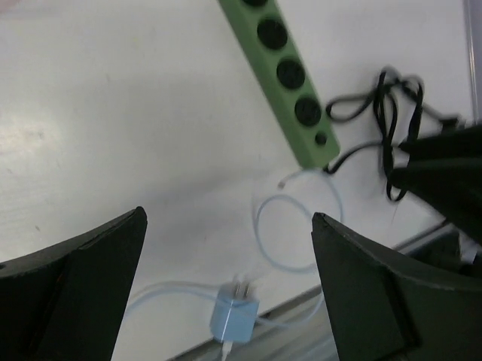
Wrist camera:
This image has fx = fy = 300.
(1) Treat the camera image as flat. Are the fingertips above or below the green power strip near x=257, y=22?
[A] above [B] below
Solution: B
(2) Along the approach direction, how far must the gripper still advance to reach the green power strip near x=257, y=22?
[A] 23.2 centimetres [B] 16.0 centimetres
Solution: A
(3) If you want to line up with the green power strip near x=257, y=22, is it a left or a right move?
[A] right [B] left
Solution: A
